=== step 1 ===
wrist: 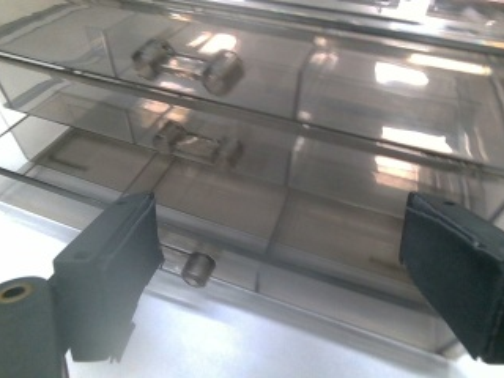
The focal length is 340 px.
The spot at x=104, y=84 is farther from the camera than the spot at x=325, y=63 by 3.6 centimeters.
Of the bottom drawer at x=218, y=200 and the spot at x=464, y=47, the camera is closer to the spot at x=464, y=47.
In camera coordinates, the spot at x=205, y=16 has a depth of 9.9 centimeters.
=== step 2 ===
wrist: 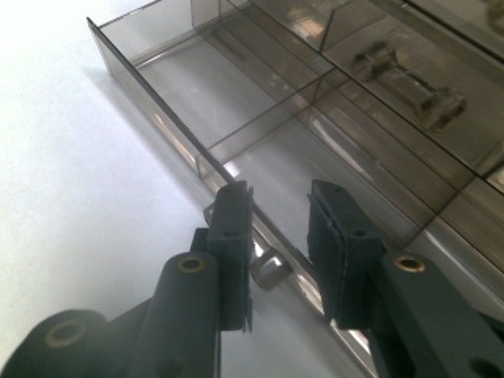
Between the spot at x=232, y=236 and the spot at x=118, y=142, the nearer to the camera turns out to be the spot at x=232, y=236.
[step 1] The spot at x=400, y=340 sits 13.5 centimeters from the camera.
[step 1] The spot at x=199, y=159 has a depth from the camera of 13.4 centimeters.
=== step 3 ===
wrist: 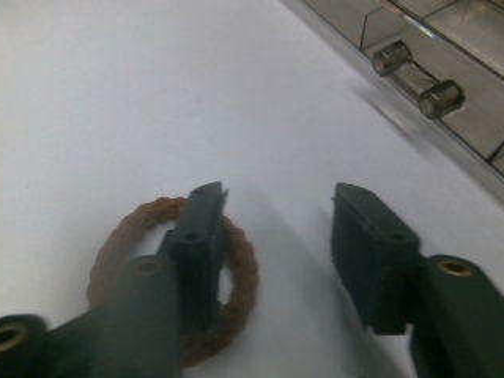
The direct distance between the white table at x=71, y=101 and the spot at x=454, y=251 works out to 16.8 centimeters.
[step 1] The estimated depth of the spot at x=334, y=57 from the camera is 9.5 centimeters.
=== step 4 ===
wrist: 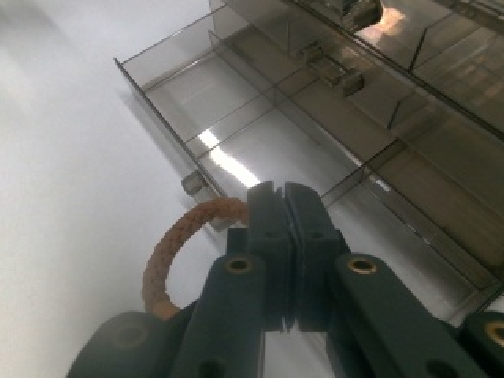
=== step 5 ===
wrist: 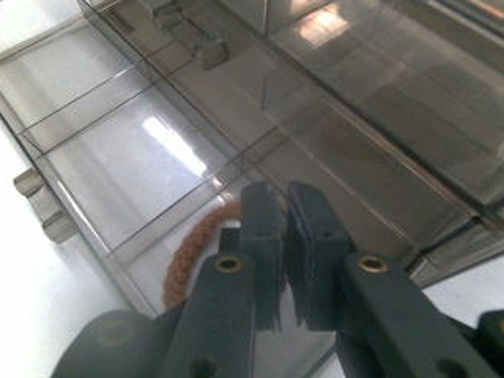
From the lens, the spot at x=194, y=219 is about 14.7 centimeters away.
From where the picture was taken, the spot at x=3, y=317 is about 12.8 centimeters away.
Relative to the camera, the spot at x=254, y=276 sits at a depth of 6.5 centimeters.
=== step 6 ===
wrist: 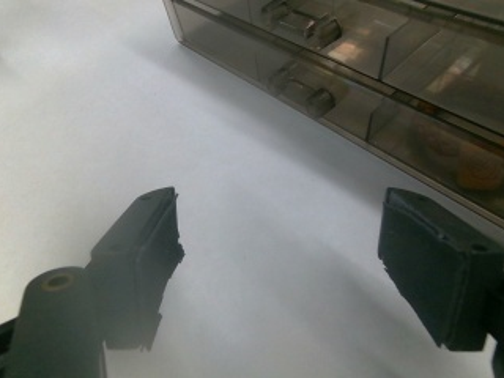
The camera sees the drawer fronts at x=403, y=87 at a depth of 12.1 centimeters.
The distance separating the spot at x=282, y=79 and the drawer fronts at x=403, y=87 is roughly 6.5 centimeters.
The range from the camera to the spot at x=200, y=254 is 14.2 centimeters.
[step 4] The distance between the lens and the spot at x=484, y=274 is 15.2 centimeters.
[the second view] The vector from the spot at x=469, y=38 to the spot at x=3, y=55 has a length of 19.9 centimeters.
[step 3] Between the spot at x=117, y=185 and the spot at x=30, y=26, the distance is 13.5 centimeters.
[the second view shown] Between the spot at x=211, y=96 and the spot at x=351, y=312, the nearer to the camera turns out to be the spot at x=351, y=312.
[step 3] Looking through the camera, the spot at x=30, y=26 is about 19.5 centimeters away.
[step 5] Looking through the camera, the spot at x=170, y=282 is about 12.7 centimeters away.
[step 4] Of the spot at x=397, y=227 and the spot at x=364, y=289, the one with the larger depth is the spot at x=397, y=227.
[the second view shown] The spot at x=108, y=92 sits 16.2 centimeters from the camera.
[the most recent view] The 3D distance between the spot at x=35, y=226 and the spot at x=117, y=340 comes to 12.4 centimeters.
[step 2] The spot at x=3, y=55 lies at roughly 16.8 centimeters from the camera.
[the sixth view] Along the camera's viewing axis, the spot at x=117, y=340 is 6.9 centimeters out.
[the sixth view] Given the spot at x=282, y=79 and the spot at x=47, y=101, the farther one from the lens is the spot at x=47, y=101.
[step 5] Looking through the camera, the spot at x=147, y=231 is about 14.5 centimeters away.
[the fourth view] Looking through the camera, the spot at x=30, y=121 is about 23.3 centimeters away.
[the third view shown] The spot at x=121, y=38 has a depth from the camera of 17.8 centimeters.
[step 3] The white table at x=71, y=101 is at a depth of 15.9 centimeters.
